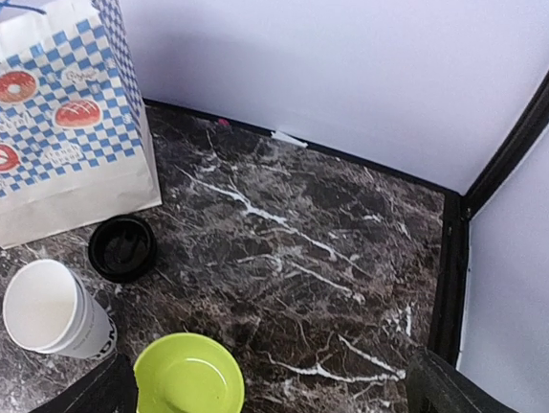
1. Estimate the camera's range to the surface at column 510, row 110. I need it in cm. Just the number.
36.9
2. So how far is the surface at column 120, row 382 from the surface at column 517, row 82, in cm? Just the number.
50.2
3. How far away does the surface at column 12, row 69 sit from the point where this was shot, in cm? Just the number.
20.8
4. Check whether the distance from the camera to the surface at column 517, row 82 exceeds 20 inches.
Nope
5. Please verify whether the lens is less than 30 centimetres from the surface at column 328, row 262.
Nope
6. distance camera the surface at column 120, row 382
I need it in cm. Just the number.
8.4
